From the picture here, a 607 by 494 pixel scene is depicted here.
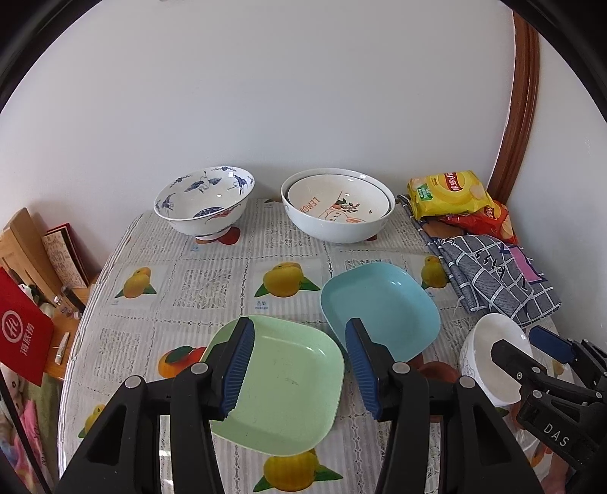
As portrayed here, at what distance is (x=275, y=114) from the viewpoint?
0.377m

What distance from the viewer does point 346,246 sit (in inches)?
15.13

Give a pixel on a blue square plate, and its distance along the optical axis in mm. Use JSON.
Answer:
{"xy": [379, 308], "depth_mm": 294}

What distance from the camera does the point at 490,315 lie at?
8.57 inches

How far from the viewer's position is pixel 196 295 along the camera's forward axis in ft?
1.006

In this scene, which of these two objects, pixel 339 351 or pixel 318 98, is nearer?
pixel 339 351

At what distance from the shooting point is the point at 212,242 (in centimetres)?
38.8

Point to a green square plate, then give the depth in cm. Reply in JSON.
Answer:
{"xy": [288, 384], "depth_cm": 22.3}

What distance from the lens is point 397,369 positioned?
0.074 meters

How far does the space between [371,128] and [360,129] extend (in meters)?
0.026

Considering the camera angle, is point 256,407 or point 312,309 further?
point 312,309

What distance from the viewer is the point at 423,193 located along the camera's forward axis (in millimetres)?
400

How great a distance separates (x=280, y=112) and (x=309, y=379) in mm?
437

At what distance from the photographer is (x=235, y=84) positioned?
0.322 metres

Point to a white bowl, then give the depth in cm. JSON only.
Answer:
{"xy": [485, 355], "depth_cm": 23.5}

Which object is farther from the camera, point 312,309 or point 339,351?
point 312,309

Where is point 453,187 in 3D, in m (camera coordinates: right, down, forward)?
(0.310, -0.155, 0.379)

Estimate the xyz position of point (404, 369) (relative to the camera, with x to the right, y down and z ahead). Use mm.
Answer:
(38, 38, 73)

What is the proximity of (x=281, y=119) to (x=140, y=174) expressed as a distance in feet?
1.086

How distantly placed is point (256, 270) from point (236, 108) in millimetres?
308

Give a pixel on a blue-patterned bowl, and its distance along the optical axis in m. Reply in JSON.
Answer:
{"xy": [206, 205], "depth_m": 0.431}

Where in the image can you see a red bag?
(22, 327)
